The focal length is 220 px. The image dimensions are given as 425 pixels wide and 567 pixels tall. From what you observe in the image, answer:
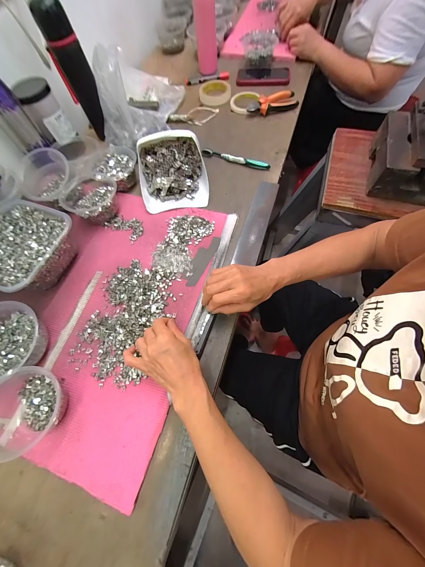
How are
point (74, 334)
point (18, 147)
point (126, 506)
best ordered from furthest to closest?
point (18, 147), point (74, 334), point (126, 506)

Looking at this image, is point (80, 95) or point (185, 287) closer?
point (185, 287)

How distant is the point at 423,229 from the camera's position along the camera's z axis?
0.29 metres

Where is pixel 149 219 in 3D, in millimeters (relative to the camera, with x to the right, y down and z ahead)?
(-144, -145, 494)

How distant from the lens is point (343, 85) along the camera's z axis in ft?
2.50

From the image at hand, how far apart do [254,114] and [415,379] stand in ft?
2.36

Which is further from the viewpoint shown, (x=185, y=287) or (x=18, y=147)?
(x=18, y=147)

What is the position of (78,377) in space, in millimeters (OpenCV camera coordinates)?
(-228, 160, 365)

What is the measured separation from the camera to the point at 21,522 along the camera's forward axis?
0.987 feet

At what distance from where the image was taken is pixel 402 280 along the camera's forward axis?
10.82 inches

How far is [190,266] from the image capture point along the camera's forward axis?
43.9 centimetres

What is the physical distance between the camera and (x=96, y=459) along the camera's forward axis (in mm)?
314

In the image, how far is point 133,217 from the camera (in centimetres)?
49.8

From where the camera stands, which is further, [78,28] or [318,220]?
[78,28]

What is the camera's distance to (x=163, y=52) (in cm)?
82.9

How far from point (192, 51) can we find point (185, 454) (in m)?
1.19

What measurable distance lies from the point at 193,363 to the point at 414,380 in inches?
9.78

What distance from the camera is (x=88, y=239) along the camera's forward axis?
483 millimetres

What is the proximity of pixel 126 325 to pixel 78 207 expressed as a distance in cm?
29.4

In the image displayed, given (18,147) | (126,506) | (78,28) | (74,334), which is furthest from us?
(78,28)

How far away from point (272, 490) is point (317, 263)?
0.32 metres

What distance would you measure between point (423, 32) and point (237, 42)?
548mm

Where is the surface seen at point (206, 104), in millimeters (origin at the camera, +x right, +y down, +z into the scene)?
(-19, -555, 676)
